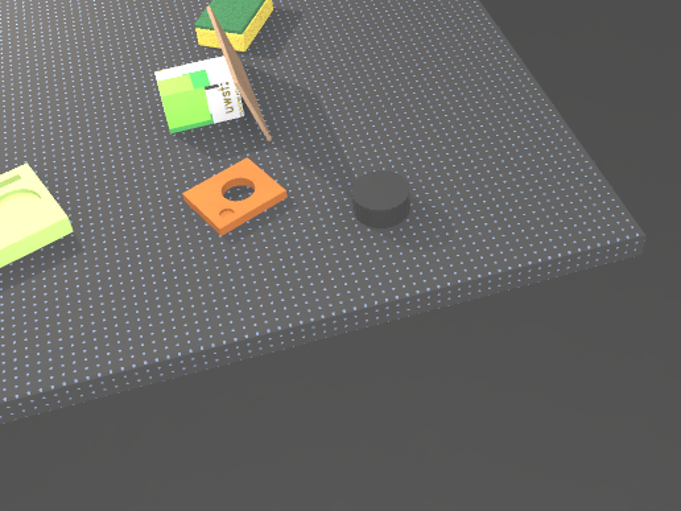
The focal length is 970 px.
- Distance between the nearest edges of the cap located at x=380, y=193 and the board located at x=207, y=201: 0.066 metres
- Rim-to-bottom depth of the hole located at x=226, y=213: 0.003 metres
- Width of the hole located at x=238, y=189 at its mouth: 0.033 metres
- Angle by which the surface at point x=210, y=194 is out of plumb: 90 degrees
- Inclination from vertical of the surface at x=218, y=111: 0 degrees
